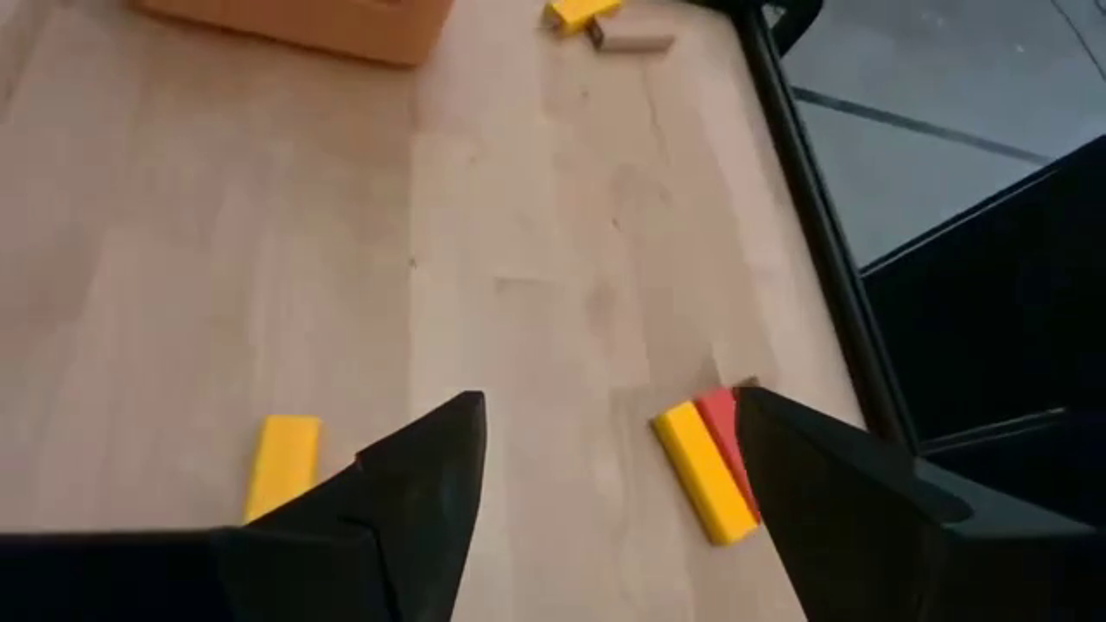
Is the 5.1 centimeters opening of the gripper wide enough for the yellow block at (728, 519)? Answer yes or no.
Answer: Yes
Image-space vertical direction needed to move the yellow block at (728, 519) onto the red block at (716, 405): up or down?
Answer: Up
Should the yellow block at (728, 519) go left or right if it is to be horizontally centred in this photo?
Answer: Left
